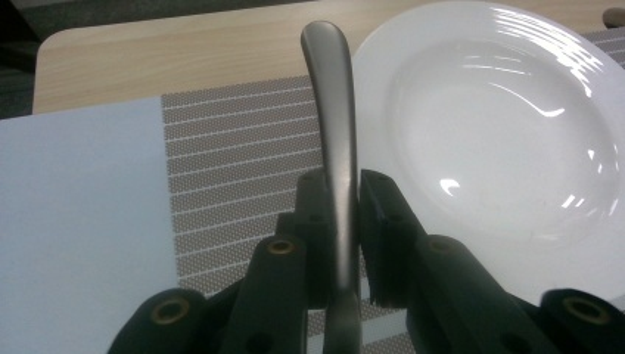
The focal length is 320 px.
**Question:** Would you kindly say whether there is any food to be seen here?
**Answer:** No, there isn't any.

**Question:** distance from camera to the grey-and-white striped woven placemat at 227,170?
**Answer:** roughly 20.4cm

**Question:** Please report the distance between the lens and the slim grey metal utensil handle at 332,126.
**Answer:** roughly 9.6cm

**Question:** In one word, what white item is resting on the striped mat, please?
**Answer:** Plate

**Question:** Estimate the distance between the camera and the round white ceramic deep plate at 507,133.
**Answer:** roughly 22.4cm

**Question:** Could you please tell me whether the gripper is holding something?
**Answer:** Yes, it is.

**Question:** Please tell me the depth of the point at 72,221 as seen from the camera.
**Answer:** roughly 18.3cm

